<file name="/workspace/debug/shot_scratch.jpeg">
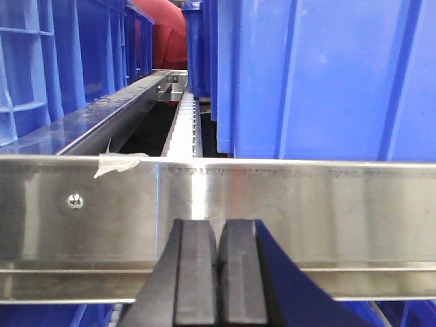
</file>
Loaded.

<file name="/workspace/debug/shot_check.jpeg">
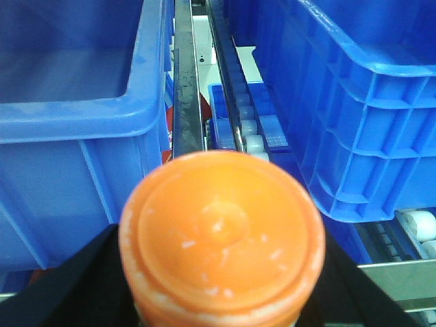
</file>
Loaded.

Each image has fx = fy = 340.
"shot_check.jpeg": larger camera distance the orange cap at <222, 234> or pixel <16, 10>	pixel <16, 10>
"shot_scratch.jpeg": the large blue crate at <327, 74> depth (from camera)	8.1 inches
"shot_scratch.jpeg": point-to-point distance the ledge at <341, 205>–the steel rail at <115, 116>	9.6 inches
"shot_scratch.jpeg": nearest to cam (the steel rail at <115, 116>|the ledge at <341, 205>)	the ledge
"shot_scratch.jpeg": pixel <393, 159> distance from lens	9.0 inches
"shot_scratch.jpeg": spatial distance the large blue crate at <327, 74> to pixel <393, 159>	3.0 inches
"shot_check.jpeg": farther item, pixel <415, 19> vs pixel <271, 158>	pixel <415, 19>
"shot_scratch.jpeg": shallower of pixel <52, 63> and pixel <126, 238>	pixel <126, 238>
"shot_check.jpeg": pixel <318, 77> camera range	12.5 inches
